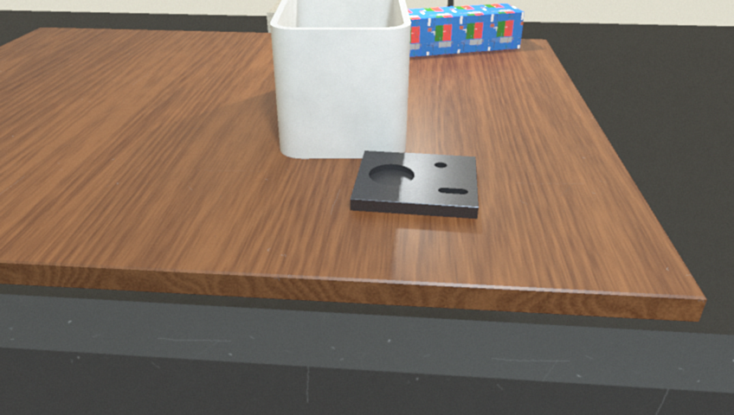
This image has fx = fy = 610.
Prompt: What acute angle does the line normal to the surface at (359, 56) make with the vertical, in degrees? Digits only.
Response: 90

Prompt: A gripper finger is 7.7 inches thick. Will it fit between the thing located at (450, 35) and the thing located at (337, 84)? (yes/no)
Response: No.

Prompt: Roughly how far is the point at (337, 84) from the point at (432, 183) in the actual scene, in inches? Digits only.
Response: 6.7

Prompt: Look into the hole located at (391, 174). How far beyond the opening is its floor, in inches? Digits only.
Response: 0.3

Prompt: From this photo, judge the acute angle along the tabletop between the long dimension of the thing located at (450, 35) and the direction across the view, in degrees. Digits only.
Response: 15

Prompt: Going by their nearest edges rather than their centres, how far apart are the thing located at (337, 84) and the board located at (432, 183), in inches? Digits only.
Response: 0.3

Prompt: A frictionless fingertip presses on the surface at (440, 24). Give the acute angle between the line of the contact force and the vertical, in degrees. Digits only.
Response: 90

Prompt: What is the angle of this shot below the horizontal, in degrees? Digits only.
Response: 31

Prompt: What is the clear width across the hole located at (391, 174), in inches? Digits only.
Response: 2.1

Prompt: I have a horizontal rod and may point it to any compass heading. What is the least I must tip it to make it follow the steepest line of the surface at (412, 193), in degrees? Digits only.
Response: 0

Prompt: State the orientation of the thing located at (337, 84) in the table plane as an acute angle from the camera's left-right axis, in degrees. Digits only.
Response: 90

